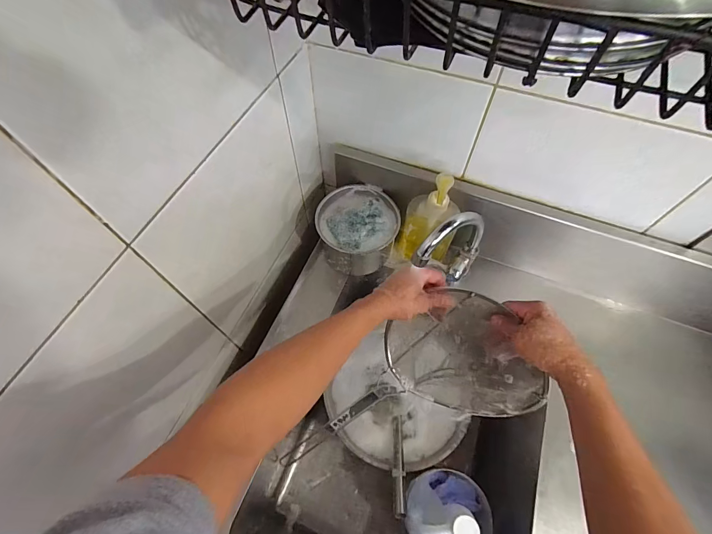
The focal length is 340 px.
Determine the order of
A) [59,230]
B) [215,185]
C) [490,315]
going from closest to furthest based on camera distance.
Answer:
[59,230] → [215,185] → [490,315]

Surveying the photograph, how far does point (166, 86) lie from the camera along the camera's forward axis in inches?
12.67

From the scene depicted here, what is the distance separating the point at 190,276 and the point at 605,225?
658 mm

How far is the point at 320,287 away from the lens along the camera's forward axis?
722mm

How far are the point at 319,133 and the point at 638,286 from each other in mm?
699

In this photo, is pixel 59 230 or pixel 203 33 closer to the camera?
pixel 59 230

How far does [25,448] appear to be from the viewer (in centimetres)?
30.9

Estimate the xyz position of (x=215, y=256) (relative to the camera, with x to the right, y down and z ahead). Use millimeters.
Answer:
(-198, -15, 485)

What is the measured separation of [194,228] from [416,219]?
1.292ft

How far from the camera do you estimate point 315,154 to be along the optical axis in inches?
26.92

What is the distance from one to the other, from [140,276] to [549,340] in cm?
46.4

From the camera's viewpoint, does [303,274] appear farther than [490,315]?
Yes

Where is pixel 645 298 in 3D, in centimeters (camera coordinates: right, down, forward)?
(57.2, 6.3, 67.7)

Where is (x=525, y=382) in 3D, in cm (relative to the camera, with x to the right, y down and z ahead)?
(23.7, 16.2, 48.1)

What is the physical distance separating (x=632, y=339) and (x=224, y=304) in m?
0.722

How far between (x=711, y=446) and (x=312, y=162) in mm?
871

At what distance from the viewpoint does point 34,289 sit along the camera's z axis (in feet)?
0.908

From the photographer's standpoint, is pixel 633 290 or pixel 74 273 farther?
pixel 633 290

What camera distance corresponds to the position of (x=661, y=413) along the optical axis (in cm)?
60.4

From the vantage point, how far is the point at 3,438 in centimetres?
28.8

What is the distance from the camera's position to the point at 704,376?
0.632 meters

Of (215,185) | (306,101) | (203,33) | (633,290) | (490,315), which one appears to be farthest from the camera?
(633,290)

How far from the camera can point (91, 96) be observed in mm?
265
